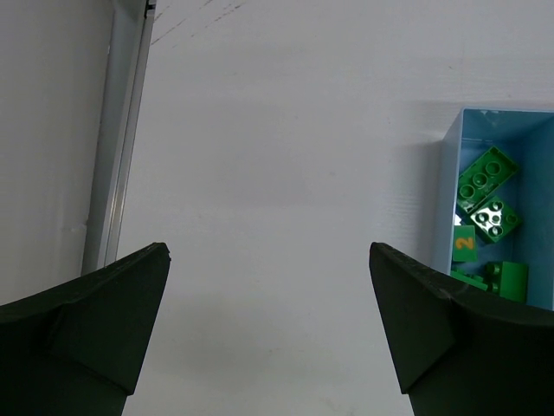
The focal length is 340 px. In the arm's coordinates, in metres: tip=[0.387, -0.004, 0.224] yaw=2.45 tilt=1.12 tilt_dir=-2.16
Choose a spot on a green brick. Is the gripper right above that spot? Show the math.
Green brick: pixel (493, 168)
Going straight down, the gripper lands at: (317, 272)
Gap right in the picture: about 0.172 m
Gap up in the picture: about 0.093 m
Picture right, in the arm's axes = (cos(yaw), sin(yaw)) = (cos(2.45), sin(2.45)) = (-0.770, 0.638)
Picture up, in the arm's axes = (-sin(yaw), cos(yaw)) = (-0.638, -0.770)
Move = gap right * picture right + gap up * picture up = 0.172 * (-0.770, 0.638) + 0.093 * (-0.638, -0.770) = (-0.192, 0.038) m
Target = tip + move = (0.387, -0.004) + (-0.192, 0.038) = (0.195, 0.034) m
Distance to move = sqrt((-0.192)^2 + 0.038^2) = 0.196 m
Lined up (within 0.02 m)? 0.196 >= 0.02, so no
